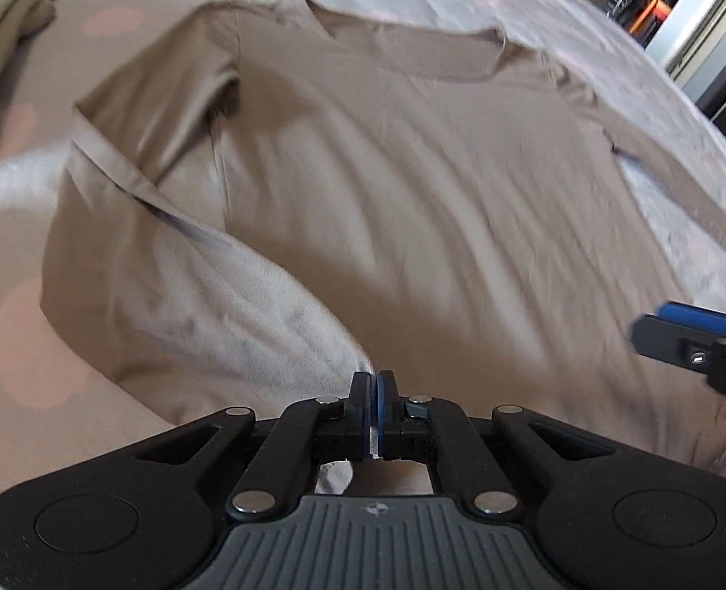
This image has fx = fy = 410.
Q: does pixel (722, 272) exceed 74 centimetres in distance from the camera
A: No.
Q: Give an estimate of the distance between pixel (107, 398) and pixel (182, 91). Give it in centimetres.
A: Somewhere around 21.9 centimetres.
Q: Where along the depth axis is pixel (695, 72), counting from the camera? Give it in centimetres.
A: Around 120.6 centimetres.
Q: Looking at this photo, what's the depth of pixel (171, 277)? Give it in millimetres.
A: Around 195 millimetres.
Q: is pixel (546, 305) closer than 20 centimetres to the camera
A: No.
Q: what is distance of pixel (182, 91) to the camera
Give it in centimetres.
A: It's about 25.7 centimetres away.
